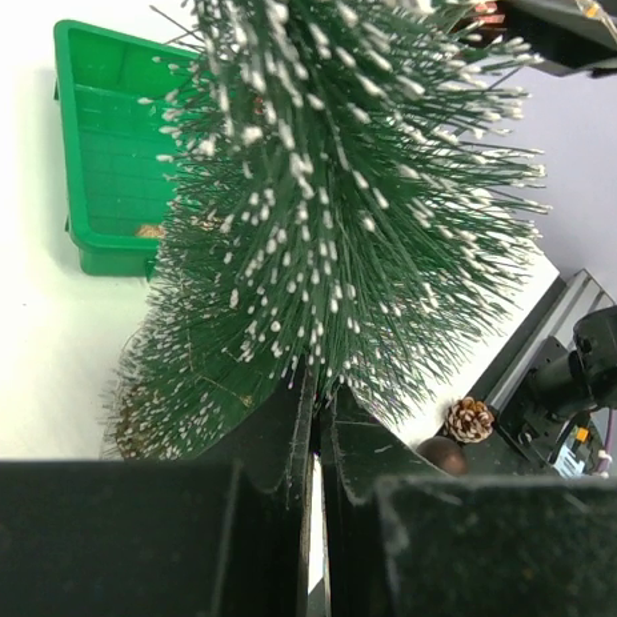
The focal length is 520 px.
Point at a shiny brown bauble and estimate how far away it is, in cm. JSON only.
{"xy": [440, 451], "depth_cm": 45.8}
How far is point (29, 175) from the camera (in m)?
0.430
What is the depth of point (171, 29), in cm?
62.0
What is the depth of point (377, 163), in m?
0.112
